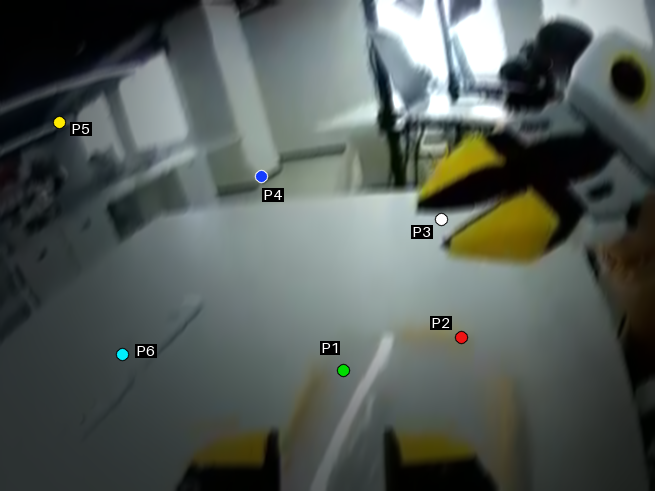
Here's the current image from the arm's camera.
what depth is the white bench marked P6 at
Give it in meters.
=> 0.425
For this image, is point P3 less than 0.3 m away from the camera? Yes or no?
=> no
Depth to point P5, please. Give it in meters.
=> 4.246
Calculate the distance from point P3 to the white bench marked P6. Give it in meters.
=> 0.562
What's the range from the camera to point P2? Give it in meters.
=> 0.325
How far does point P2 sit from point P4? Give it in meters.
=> 4.201
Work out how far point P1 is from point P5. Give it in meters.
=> 6.402
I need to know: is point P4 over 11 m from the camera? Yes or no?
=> no
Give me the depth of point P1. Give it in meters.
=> 0.324
